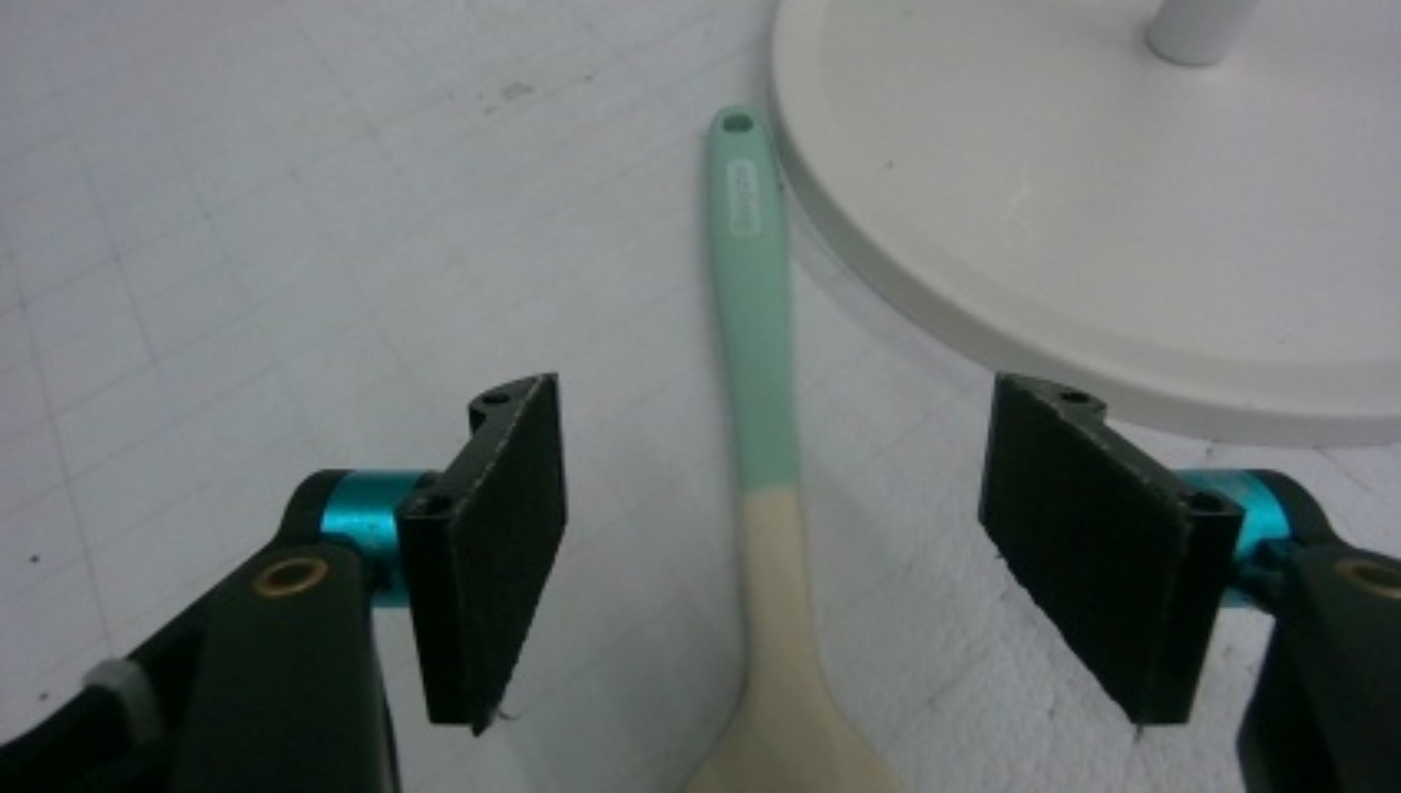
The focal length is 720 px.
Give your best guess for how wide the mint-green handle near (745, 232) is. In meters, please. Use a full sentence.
Side to side, the width of the mint-green handle near (745, 232) is about 0.016 meters.
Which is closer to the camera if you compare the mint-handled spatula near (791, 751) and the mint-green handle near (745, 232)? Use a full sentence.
Between the mint-handled spatula near (791, 751) and the mint-green handle near (745, 232), the lens is nearest to the mint-handled spatula.
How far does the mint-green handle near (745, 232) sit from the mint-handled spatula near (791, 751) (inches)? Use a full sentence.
The direct distance between the mint-handled spatula near (791, 751) and the mint-green handle near (745, 232) works out to 4.3 inches.
